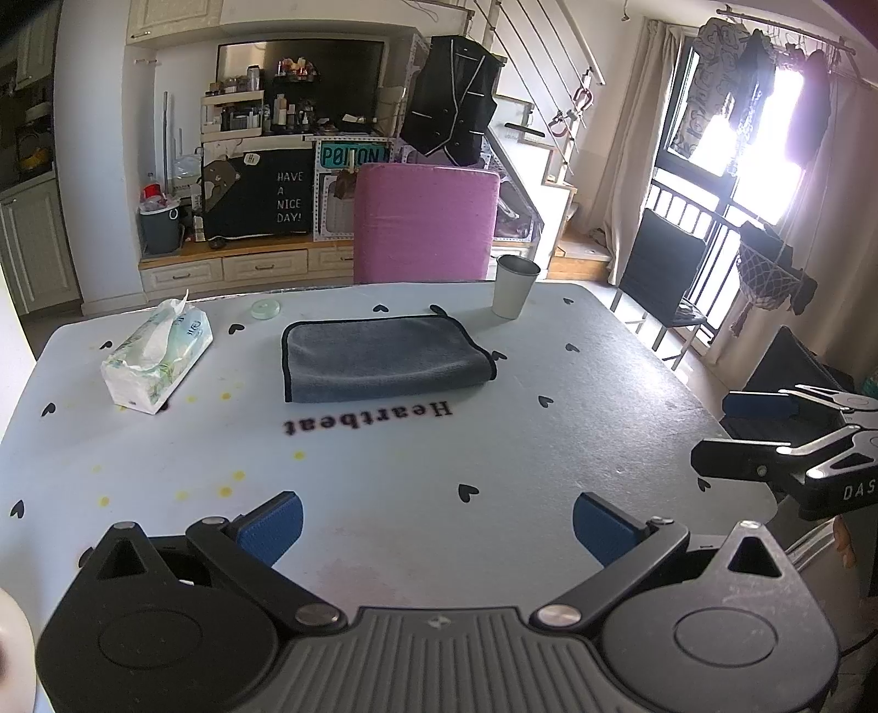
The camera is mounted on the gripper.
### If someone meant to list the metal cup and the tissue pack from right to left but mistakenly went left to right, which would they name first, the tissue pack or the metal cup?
the tissue pack

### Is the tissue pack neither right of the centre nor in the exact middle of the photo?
yes

